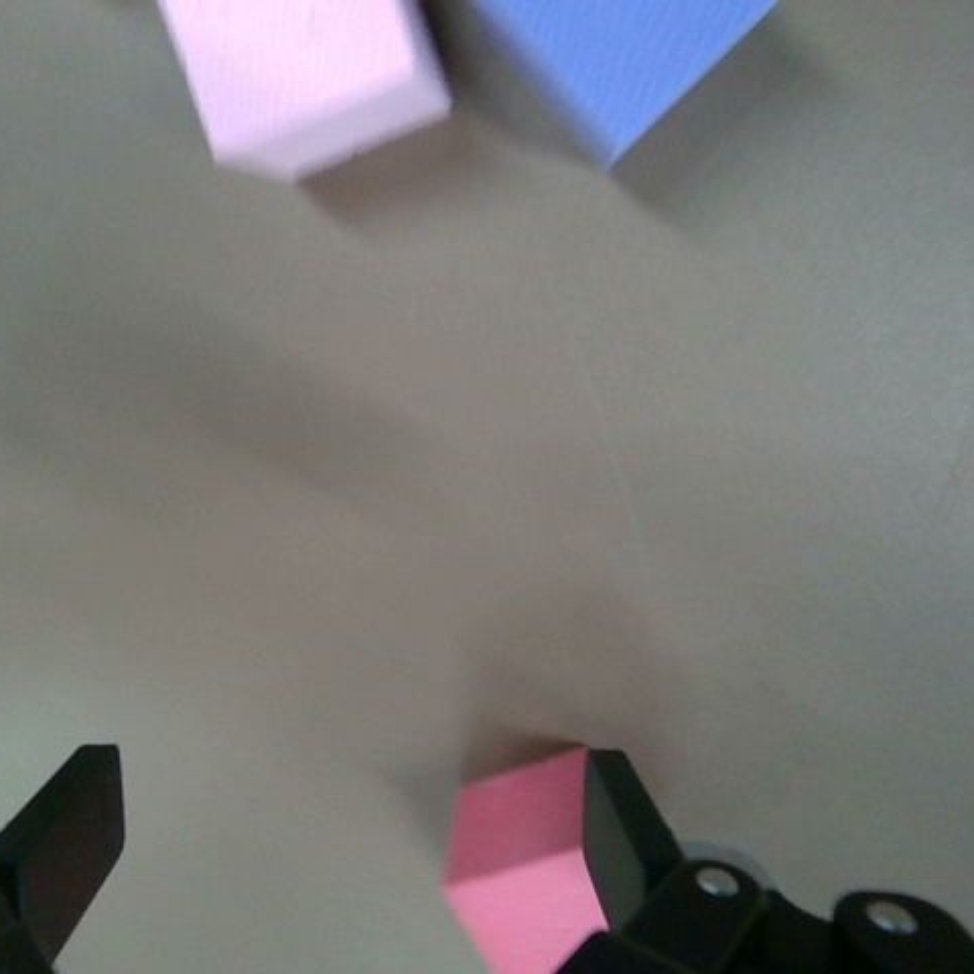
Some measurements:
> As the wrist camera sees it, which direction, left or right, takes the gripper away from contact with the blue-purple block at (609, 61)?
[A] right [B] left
[B]
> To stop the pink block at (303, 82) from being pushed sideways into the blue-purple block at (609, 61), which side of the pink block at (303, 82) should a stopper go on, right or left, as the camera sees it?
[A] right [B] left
[A]
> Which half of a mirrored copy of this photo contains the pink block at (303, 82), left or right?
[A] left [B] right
[B]
